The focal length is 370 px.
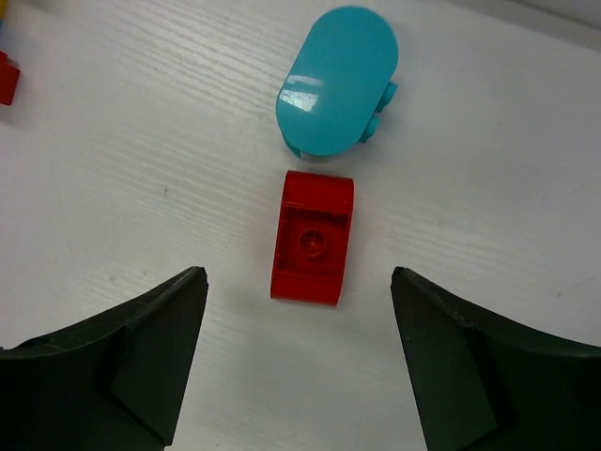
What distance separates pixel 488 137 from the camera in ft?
0.591

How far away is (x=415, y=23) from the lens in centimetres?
17.7

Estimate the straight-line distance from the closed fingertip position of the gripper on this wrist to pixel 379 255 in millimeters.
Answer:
55

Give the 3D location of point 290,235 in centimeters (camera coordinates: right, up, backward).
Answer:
(-0.3, -0.5, -16.7)

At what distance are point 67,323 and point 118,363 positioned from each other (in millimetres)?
137

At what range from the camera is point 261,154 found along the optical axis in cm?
18.3

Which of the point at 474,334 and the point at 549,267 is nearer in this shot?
the point at 474,334

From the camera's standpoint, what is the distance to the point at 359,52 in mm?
150

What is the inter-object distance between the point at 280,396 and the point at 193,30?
189mm

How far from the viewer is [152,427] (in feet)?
0.323

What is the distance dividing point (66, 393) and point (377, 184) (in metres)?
0.152

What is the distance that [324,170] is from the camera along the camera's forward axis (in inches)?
7.19

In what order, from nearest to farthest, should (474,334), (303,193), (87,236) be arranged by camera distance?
(474,334) → (303,193) → (87,236)

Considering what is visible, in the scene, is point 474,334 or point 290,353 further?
point 290,353

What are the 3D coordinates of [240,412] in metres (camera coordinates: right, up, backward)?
(-0.029, -0.098, -0.192)

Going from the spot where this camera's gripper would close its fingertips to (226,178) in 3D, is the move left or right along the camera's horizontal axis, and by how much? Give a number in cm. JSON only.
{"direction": "left", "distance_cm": 3.5}

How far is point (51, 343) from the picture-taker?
0.243ft

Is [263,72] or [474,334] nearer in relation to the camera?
[474,334]

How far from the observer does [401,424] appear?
0.625ft

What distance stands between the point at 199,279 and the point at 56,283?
99mm

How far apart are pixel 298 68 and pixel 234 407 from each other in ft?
0.550

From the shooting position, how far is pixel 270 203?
18.4 cm

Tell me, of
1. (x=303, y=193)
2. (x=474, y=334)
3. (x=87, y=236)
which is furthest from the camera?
(x=87, y=236)

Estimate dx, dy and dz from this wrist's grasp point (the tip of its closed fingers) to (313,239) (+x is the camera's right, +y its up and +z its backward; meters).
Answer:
(0.007, 0.014, -0.019)

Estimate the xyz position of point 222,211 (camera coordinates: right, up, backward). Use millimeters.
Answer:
(-38, 6, -185)

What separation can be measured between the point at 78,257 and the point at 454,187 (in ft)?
0.634

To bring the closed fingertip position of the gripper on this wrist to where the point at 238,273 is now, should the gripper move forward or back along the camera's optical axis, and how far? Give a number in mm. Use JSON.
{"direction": "forward", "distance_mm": 38}
